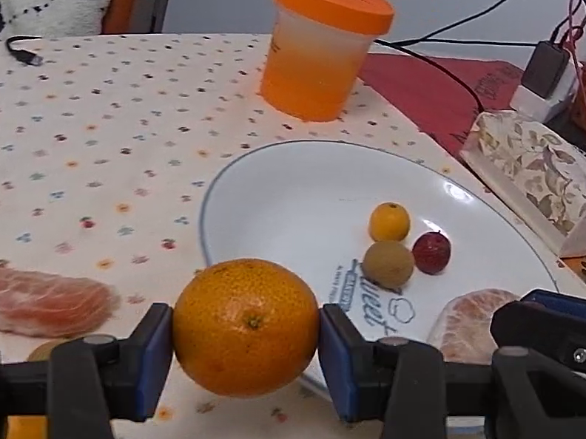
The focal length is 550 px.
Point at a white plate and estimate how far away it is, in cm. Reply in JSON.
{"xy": [292, 204], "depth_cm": 32.3}
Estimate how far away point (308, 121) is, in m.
0.456
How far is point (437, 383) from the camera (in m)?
0.086
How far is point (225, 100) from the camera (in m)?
0.441
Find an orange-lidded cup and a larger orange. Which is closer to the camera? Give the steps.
Orange-lidded cup: pixel (329, 21), depth ≈ 39.9 cm
Larger orange: pixel (247, 318), depth ≈ 13.7 cm
Compare the depths: 13.7 < 39.9
Answer: larger orange
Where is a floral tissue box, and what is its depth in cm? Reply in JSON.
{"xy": [522, 161], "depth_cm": 41.0}
